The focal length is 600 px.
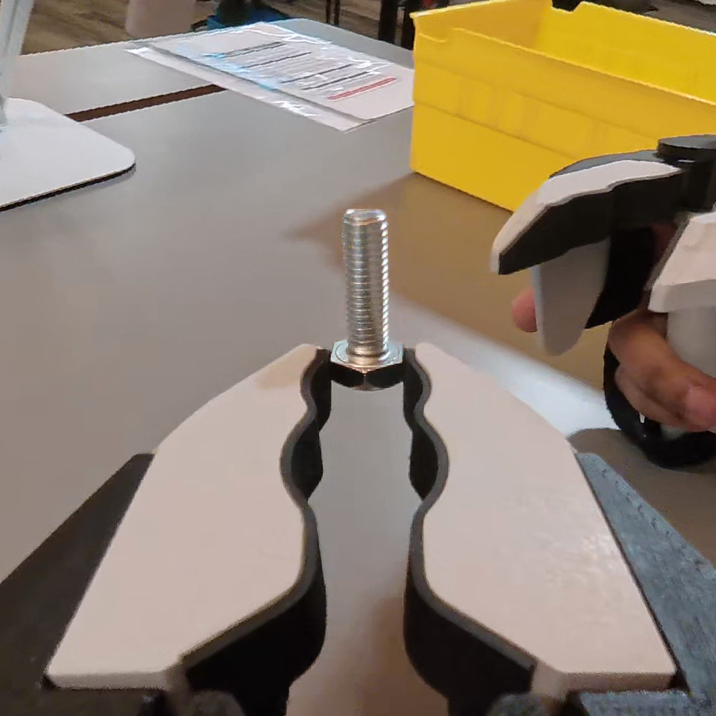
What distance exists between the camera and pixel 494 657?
6.3 cm

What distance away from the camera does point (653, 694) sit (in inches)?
2.31

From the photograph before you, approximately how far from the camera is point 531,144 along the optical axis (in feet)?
1.282

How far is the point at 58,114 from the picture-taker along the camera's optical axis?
1.581 feet

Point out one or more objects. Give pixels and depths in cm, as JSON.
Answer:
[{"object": "nut", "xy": [366, 367], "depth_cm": 13.0}, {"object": "bolt", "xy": [363, 275], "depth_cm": 12.3}]

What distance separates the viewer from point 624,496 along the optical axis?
83mm

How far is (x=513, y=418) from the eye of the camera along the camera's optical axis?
0.100 meters

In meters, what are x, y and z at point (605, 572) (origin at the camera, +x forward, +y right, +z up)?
(0.072, 0.031, -0.027)

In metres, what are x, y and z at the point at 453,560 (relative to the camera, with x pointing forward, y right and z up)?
(0.074, 0.012, -0.026)

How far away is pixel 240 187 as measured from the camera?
42.3cm

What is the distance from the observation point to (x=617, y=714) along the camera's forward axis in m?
0.057
